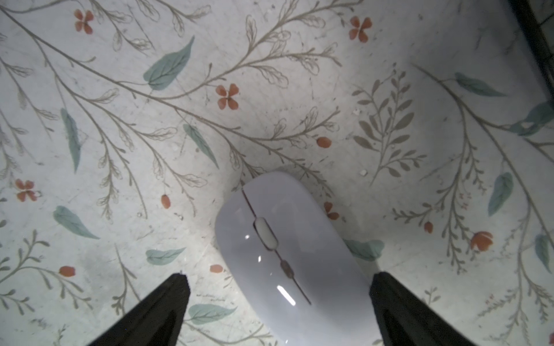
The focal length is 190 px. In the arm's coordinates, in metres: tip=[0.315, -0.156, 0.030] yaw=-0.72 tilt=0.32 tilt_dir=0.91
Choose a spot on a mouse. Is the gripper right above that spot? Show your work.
Mouse: at (303, 282)
Going straight down, the gripper lands at: (277, 281)
Gap right in the image: about 0.013 m
Gap up in the image: about 0.002 m
Image right, in the arm's axes = (cos(yaw), sin(yaw)) = (cos(-0.72), sin(-0.72)) = (0.752, -0.659)
Image up, in the arm's axes = (-sin(yaw), cos(yaw)) = (0.659, 0.752)
Move = gap right * image right + gap up * image up = 0.013 * (0.752, -0.659) + 0.002 * (0.659, 0.752) = (0.011, -0.007) m
Goal = tip + move = (0.315, -0.156) + (0.011, -0.007) = (0.326, -0.163) m
Length of the move = sqrt(0.011^2 + (-0.007)^2) = 0.013 m
Lined up (within 0.02 m)? 0.013 < 0.02, so yes
